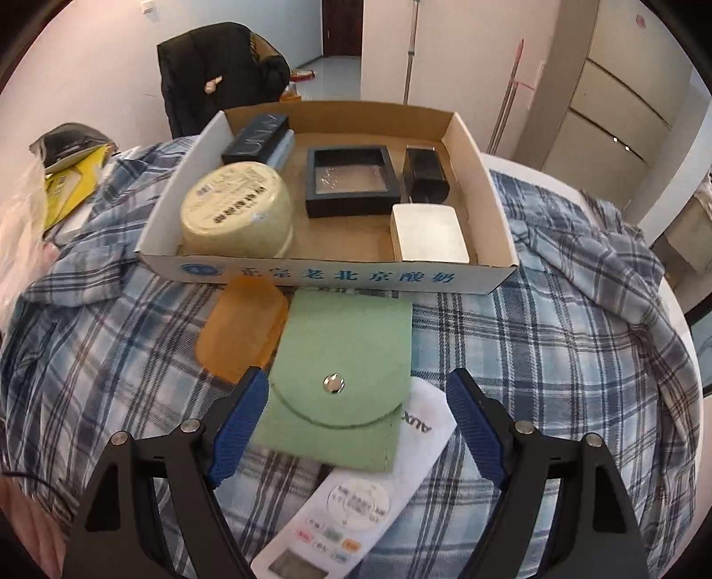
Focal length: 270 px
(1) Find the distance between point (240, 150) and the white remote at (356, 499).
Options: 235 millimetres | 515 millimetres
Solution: 235 millimetres
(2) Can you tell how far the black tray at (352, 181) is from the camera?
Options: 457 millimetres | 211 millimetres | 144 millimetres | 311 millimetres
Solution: 211 millimetres
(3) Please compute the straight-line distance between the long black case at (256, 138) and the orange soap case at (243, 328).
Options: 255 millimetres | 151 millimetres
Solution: 151 millimetres
